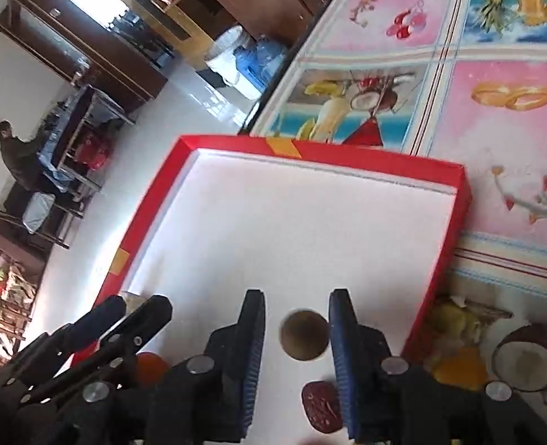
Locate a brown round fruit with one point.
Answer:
[304,334]

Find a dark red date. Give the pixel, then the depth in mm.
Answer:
(323, 406), 143 mm

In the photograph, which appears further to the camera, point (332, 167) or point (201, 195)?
point (201, 195)

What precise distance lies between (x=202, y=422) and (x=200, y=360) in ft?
0.058

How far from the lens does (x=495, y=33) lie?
0.186 m

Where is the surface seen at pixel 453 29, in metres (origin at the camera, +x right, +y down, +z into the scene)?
(0.141, -0.153, 0.214)

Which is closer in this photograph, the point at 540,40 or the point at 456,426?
the point at 456,426

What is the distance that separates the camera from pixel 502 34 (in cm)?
18.2

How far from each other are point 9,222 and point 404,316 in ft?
14.822

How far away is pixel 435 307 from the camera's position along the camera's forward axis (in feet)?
0.486

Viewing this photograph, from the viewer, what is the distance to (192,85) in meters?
2.755

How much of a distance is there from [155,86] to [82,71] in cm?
110.9

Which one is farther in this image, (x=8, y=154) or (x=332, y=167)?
(x=8, y=154)

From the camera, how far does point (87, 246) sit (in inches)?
109.67

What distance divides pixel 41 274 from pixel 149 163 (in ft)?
7.753

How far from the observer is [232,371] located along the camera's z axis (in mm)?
81

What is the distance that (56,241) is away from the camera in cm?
316.0

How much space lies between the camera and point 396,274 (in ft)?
0.539

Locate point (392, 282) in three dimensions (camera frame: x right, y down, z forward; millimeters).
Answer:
(59, 30, 164)
